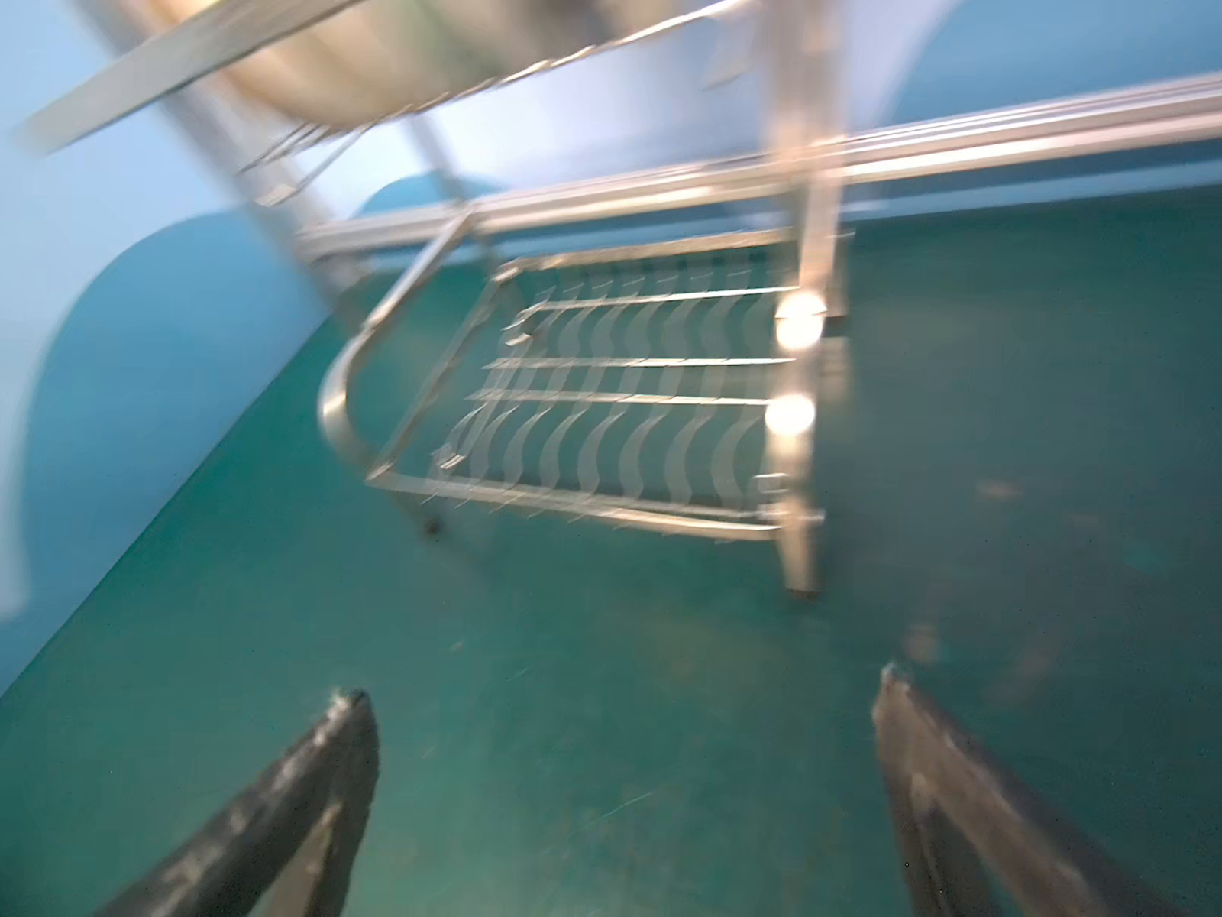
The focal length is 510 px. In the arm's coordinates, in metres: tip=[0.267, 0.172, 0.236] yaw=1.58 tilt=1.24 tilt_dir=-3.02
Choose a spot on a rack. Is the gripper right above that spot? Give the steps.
Rack: at (637, 409)
Going straight down, the gripper lands at: (759, 864)
Gap right in the picture ≈ -0.049 m
Gap up in the picture ≈ 0.298 m
Picture right, in the arm's axes = (cos(yaw), sin(yaw)) = (cos(1.58), sin(1.58)) = (-0.009, 1.000)
Picture up, in the arm's axes = (-sin(yaw), cos(yaw)) = (-1.000, -0.009)
Move = gap right × picture right + gap up × picture up = -0.049 × (-0.009, 1.000) + 0.298 × (-1.000, -0.009) = (-0.298, -0.052) m
Target = tip + move = (0.267, 0.172) + (-0.298, -0.052) = (-0.031, 0.120) m
Length of the move = √((-0.298)² + (-0.052)²) = 0.303 m
Lined up (within 0.02 m)? 0.303 ≥ 0.02, so no
